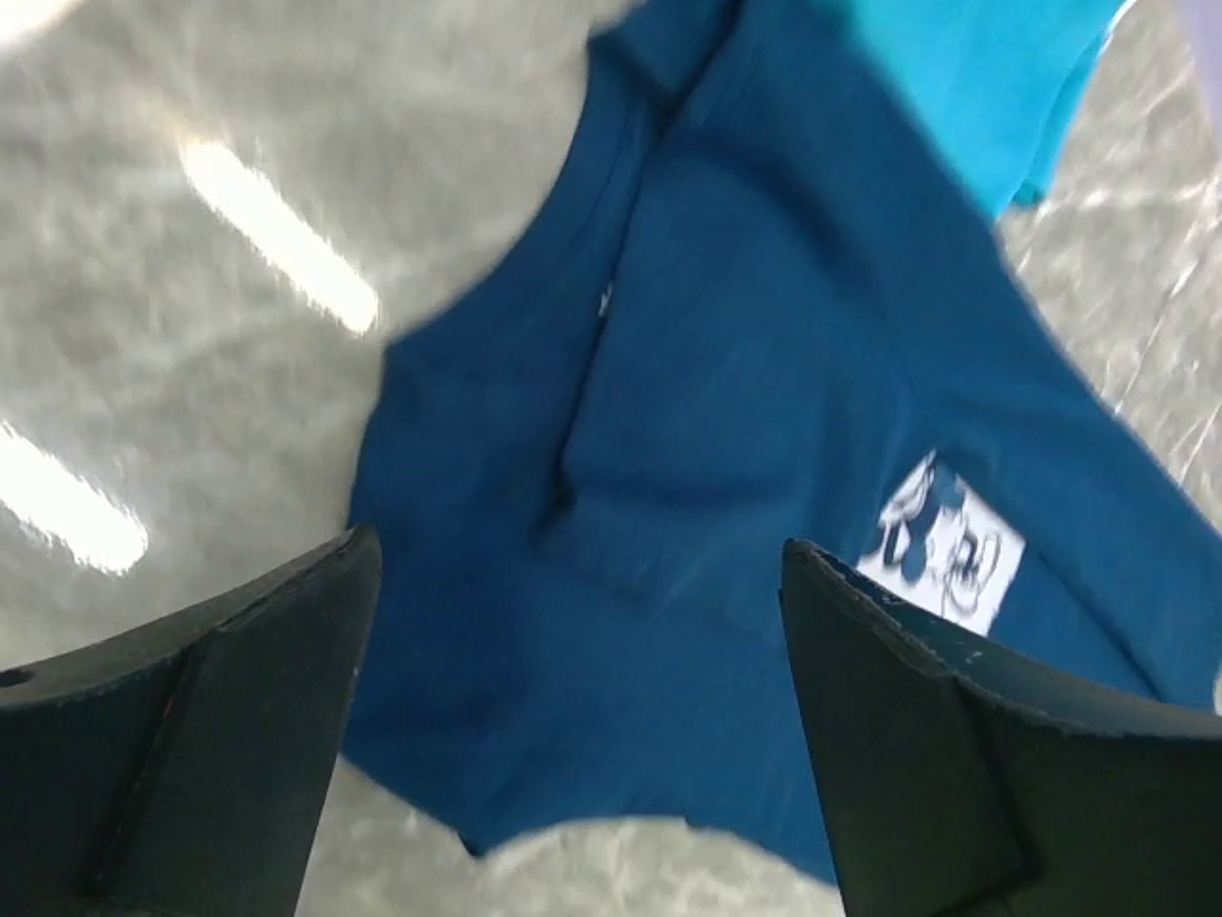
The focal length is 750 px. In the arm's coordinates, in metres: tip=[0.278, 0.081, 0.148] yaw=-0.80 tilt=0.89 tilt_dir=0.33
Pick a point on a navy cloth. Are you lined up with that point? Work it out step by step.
Navy cloth: at (753, 310)
Going straight down, the gripper lands at: (421, 478)
Error right in the image ≈ 0.138 m
Error up in the image ≈ 0.066 m
Image right, in the arm's axes = (cos(yaw), sin(yaw)) = (cos(-0.80), sin(-0.80)) = (0.697, -0.717)
Image up, in the arm's axes = (-sin(yaw), cos(yaw)) = (0.717, 0.697)
Move = error right × image right + error up × image up = 0.138 × (0.697, -0.717) + 0.066 × (0.717, 0.697) = (0.144, -0.053) m
Target = tip + move = (0.278, 0.081) + (0.144, -0.053) = (0.422, 0.028) m
Length of the move = √(0.144² + (-0.053)²) = 0.153 m
Lined up (within 0.02 m)? 0.153 ≥ 0.02, so no
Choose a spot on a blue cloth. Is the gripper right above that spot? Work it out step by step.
Blue cloth: at (990, 71)
Going straight down, the gripper lands at: (421, 478)
Error right in the image ≈ 0.235 m
Error up in the image ≈ 0.170 m
Image right, in the arm's axes = (cos(yaw), sin(yaw)) = (cos(-0.80), sin(-0.80)) = (0.697, -0.717)
Image up, in the arm's axes = (-sin(yaw), cos(yaw)) = (0.717, 0.697)
Move = error right × image right + error up × image up = 0.235 × (0.697, -0.717) + 0.170 × (0.717, 0.697) = (0.286, -0.050) m
Target = tip + move = (0.278, 0.081) + (0.286, -0.050) = (0.564, 0.031) m
Length of the move = √(0.286² + (-0.050)²) = 0.290 m
Lined up (within 0.02 m)? 0.290 ≥ 0.02, so no
